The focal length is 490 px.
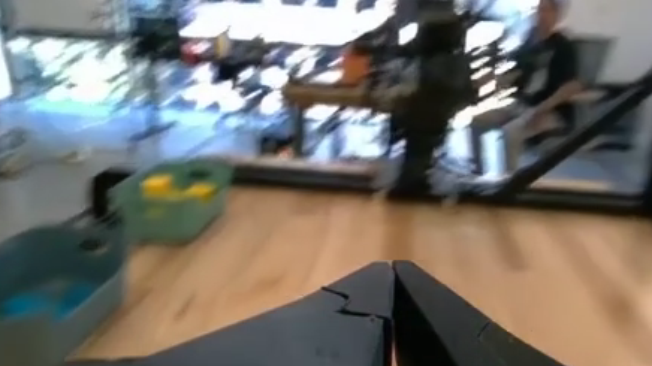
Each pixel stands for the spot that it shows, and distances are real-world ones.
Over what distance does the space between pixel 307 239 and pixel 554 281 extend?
28.5 cm

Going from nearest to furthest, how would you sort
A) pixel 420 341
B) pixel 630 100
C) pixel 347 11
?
pixel 420 341, pixel 630 100, pixel 347 11

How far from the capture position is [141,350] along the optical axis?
38.3cm

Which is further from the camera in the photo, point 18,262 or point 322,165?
point 322,165

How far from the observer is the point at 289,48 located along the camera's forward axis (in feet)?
14.152

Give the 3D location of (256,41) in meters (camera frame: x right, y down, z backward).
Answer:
(-0.602, -1.239, -4.307)

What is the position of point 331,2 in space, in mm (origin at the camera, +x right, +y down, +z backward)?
(50, -1533, -4164)

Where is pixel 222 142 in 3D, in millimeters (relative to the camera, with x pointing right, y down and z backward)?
(-910, -352, -4327)

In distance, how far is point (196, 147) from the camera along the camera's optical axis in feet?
13.771

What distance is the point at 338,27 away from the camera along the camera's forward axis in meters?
4.227

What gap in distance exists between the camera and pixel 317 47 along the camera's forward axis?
14.060ft

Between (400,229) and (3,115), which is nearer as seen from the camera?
(400,229)

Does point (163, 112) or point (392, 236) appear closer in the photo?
point (392, 236)

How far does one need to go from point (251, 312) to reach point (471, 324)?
0.390 m

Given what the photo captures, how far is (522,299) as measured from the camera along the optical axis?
1.561 feet

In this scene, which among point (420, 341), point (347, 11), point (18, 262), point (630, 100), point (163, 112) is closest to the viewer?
point (420, 341)

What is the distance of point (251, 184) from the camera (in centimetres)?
79.0

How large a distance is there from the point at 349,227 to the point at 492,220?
215mm

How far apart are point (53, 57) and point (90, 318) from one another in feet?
15.303

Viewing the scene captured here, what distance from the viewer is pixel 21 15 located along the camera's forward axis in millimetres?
4235

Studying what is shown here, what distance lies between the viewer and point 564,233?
646 mm

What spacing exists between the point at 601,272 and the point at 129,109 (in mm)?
4528

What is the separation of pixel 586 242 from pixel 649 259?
73mm
